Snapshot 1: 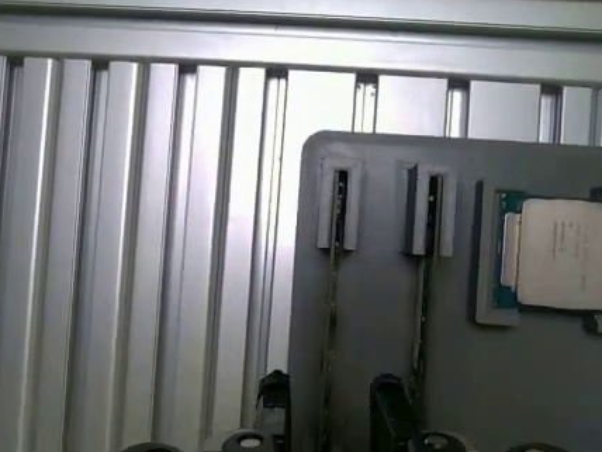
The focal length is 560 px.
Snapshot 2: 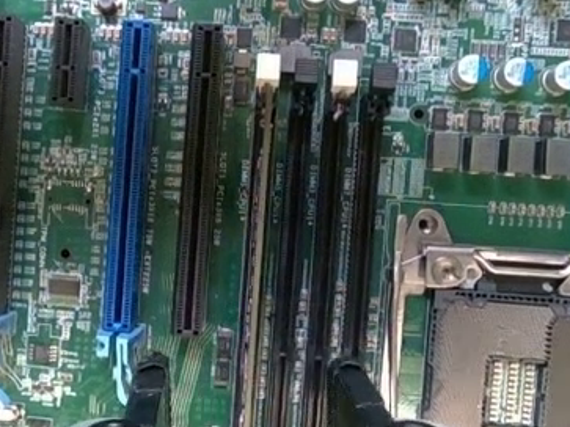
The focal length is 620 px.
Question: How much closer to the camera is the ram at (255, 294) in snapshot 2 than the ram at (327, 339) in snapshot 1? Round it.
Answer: 5 centimeters.

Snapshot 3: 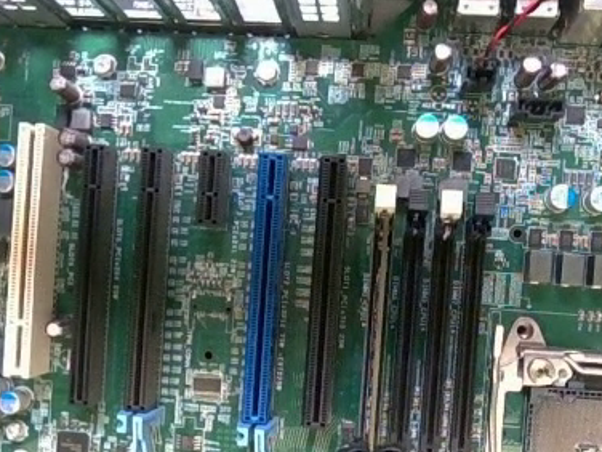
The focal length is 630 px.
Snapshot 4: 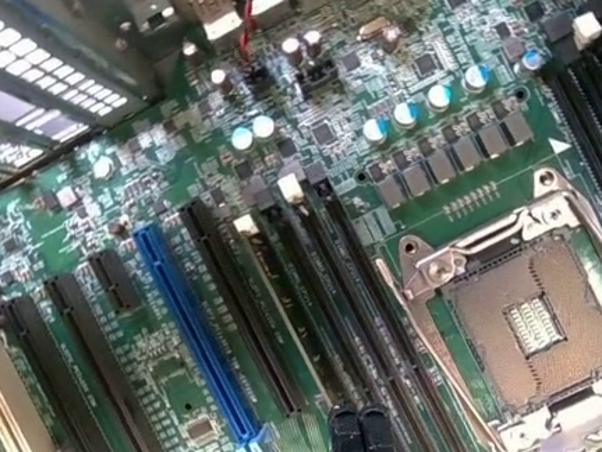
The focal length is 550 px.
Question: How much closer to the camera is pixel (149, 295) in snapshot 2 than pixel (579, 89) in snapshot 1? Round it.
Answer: 6 centimeters.

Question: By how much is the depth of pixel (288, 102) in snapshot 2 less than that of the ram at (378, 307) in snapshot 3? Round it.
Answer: 3 centimeters.

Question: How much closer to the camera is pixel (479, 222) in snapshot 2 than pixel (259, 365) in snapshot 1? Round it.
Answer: 5 centimeters.

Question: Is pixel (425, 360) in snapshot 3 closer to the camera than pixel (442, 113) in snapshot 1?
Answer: Yes.

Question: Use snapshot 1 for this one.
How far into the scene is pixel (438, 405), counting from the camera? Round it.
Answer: 23 centimeters.

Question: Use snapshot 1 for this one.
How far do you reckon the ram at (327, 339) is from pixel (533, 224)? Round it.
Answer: 9 centimeters.

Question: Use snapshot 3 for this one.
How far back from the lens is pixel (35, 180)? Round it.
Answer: 21 centimeters.

